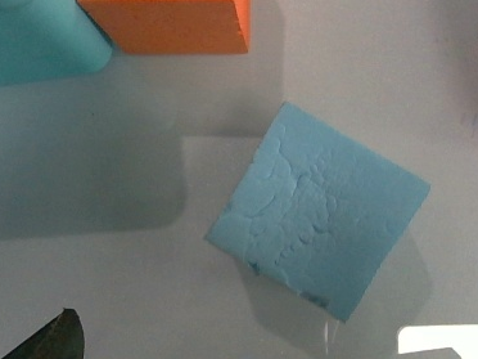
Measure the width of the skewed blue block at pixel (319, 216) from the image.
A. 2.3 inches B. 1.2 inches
A

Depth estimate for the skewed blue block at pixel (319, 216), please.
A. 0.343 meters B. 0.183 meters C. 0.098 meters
B

